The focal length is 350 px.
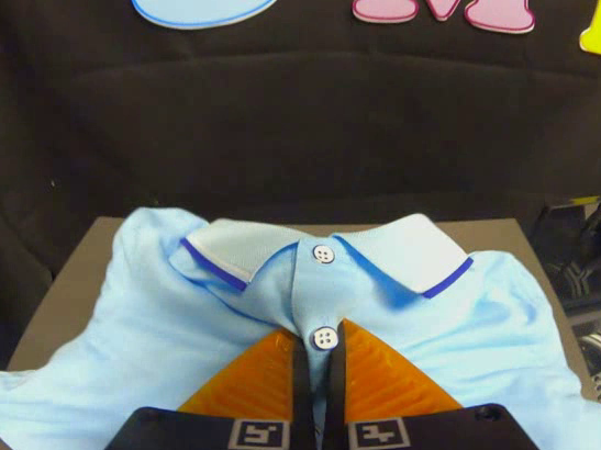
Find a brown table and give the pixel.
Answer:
(69, 293)

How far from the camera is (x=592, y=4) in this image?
39.1cm

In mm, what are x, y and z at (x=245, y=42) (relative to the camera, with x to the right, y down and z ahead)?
(-103, -359, 533)

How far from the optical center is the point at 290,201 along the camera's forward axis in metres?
0.800

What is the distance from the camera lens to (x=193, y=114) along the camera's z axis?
64.1 centimetres

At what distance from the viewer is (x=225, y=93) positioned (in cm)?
61.0

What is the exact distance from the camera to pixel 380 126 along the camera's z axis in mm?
659

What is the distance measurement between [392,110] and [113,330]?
0.631 m

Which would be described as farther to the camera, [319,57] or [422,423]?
[319,57]

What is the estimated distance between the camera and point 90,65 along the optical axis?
1.784 feet

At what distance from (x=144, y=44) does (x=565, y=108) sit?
906 millimetres

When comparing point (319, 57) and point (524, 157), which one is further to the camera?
point (524, 157)

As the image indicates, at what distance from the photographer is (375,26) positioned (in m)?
0.509

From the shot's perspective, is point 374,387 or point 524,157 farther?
point 524,157

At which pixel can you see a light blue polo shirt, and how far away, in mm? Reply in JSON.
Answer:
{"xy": [152, 342], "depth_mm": 159}

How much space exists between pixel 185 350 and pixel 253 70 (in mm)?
570

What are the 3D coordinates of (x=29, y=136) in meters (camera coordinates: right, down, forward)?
(-0.682, -0.209, 0.654)

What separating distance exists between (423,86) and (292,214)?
1.434 feet

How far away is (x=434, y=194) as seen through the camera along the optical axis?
77.8 centimetres
